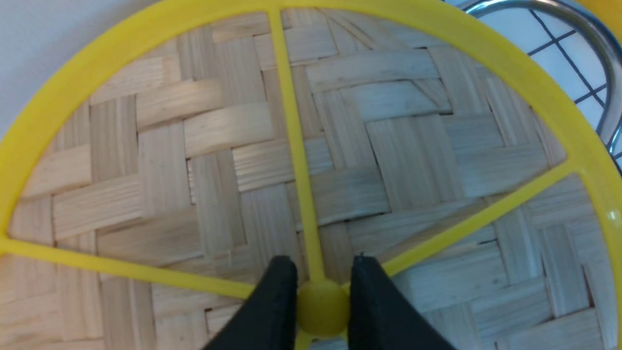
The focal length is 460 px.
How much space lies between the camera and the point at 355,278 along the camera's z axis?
10.4cm

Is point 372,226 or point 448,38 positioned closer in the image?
point 372,226

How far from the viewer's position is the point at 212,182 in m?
0.144

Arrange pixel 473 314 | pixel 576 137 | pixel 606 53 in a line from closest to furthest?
pixel 473 314
pixel 576 137
pixel 606 53

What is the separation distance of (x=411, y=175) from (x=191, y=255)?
71mm

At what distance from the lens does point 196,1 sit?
0.165 meters

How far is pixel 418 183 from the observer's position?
0.144m

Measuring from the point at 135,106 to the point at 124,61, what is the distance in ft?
0.060

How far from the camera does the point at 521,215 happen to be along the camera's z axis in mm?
146

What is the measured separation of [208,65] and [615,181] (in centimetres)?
13.9

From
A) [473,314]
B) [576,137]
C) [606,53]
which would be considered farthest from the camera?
[606,53]

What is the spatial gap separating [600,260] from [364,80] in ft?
0.303

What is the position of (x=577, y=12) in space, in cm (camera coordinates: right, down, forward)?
(11.1, -6.8, 19.5)

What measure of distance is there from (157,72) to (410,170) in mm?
90

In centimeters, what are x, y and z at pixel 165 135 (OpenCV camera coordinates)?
(-4.7, -1.3, 15.1)

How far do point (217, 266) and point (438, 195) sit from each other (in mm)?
71

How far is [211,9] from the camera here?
16.5 centimetres

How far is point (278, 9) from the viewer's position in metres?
0.164

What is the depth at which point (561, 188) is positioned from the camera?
5.90 inches

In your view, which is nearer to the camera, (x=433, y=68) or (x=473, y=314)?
(x=473, y=314)

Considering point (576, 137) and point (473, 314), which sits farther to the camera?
point (576, 137)

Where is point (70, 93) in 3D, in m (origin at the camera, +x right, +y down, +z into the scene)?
(-0.081, -0.028, 0.159)

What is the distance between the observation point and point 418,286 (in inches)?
5.26
